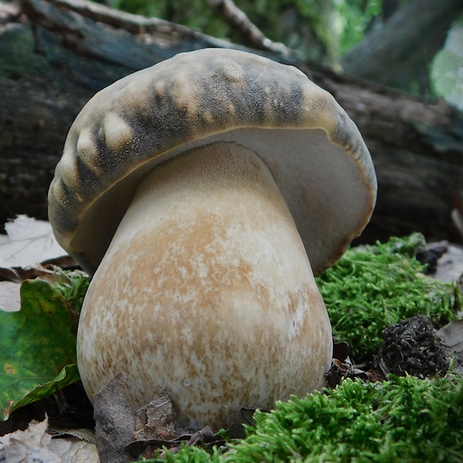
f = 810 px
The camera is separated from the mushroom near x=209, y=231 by 237 millimeters.
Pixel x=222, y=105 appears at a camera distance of 228 millimeters.
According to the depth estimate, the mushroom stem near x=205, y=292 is 226 millimeters from the camera.
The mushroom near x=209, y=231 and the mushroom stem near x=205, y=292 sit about 20 millimeters from each other.
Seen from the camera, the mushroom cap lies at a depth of 227 millimeters.
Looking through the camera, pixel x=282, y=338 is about 228 millimeters away.
